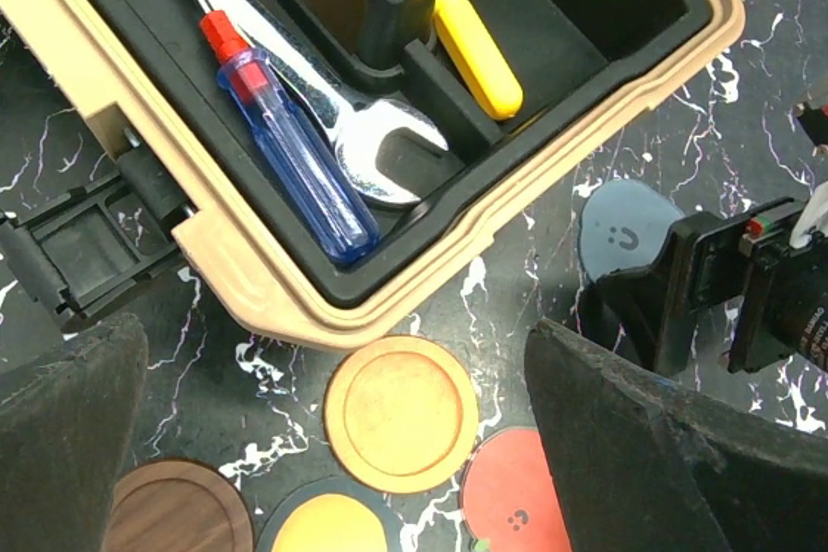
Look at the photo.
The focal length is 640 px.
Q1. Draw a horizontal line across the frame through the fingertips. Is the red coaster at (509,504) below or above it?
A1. below

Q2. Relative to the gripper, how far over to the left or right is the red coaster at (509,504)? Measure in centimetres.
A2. right: 9.8

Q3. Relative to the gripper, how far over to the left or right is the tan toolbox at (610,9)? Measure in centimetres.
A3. right: 12.3

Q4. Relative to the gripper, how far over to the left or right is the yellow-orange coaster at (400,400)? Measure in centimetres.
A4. right: 3.5

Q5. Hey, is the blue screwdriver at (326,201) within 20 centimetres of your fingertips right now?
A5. yes

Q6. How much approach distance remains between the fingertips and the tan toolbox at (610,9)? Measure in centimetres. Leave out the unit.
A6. 18.7

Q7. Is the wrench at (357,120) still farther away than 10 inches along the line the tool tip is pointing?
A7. no

